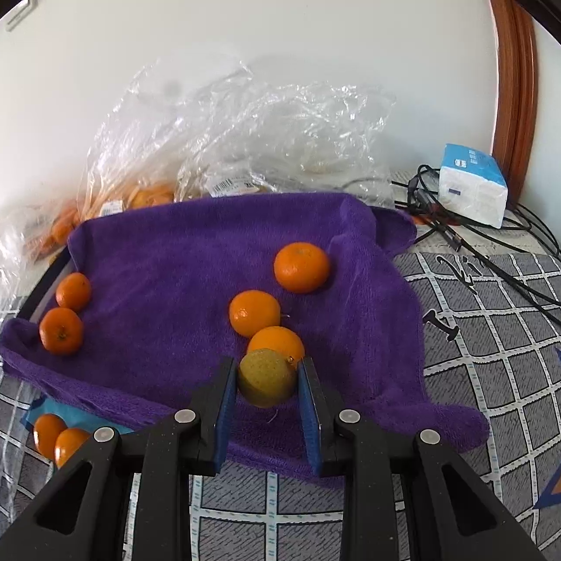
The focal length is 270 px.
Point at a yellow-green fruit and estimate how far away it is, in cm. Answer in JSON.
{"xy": [267, 378], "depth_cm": 10.3}
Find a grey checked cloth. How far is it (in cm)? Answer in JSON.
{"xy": [231, 518], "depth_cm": 10.7}
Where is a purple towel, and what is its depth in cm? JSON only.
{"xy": [165, 270], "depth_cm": 23.9}
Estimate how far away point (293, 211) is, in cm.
24.0
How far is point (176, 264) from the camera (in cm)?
24.3
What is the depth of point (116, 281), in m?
0.243
